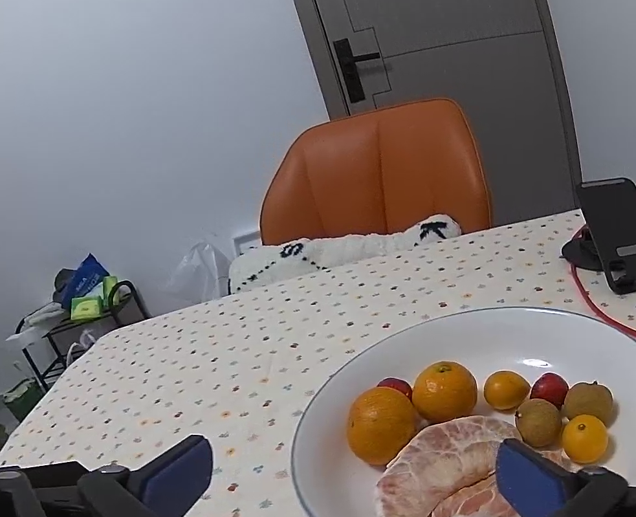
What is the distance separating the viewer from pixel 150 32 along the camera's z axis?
167.9 centimetres

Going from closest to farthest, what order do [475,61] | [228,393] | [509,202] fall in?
[228,393] → [475,61] → [509,202]

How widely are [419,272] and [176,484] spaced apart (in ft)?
1.454

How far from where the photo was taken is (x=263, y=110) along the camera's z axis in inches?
69.34

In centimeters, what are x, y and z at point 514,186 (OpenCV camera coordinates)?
(75.1, -29.8, 175.1)

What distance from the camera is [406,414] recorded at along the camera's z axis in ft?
0.831

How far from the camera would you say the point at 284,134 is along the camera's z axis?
1787 mm

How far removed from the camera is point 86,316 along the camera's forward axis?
1848mm

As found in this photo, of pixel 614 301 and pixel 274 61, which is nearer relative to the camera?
pixel 614 301

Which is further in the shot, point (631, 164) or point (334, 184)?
point (631, 164)

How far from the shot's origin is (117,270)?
2029 millimetres

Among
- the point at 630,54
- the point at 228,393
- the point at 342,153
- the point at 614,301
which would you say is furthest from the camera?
the point at 630,54

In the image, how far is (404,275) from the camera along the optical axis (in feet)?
1.712

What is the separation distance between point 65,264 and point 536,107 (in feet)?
6.930

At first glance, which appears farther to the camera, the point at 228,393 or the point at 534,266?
the point at 534,266

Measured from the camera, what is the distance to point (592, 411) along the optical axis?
217mm

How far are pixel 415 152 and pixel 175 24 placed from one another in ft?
4.308

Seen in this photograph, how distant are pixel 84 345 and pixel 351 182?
1494mm

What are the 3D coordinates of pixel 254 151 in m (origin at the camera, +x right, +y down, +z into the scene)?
(-0.244, -0.415, 1.818)

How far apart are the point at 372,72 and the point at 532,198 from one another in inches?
30.55

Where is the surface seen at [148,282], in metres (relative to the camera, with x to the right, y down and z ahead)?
(-0.748, 0.090, 2.041)

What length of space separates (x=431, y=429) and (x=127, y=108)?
1.897 meters

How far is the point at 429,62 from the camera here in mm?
1629
